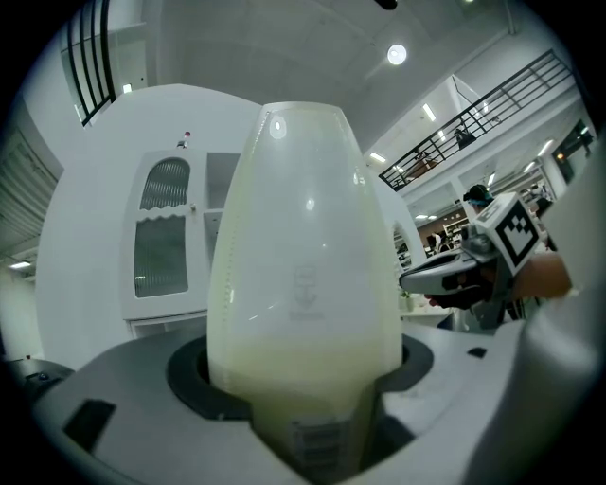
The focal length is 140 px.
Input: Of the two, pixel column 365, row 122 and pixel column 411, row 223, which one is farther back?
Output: pixel column 365, row 122
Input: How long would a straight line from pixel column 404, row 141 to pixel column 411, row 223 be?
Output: around 13.2 feet
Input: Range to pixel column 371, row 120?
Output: around 10.3 feet
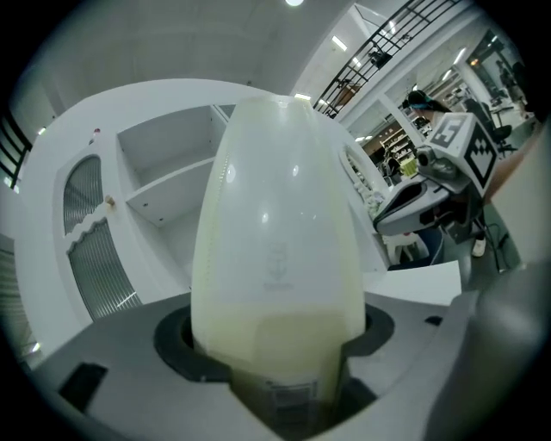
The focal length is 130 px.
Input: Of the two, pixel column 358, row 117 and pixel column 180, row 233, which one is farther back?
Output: pixel column 358, row 117
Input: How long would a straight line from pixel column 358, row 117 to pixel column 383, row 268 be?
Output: around 13.4 feet
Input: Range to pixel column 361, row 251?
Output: around 2.0 feet
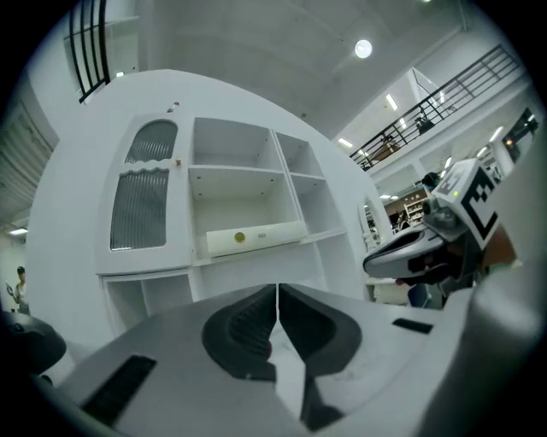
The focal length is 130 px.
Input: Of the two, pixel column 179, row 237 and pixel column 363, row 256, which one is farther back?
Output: pixel column 363, row 256
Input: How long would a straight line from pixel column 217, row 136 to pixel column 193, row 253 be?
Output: around 2.0 feet
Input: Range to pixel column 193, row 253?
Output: around 1.0 feet
